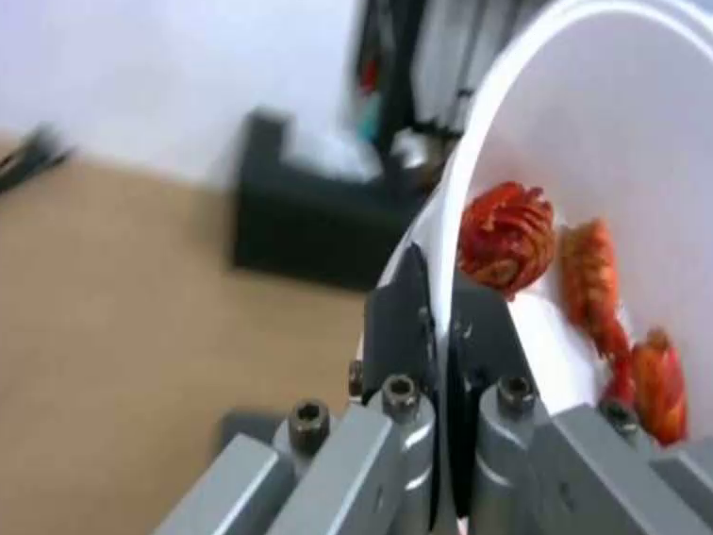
Point 23,278 is at a depth of 0.473 m.
Weighing point 22,347 against point 571,204 for camera distance, the nearer is point 571,204.
Comparing point 704,271 and point 695,22, the smaller distance from the camera belongs to point 695,22.
Checking point 629,190 against point 321,236, the farther from the camera turns out to be point 321,236.
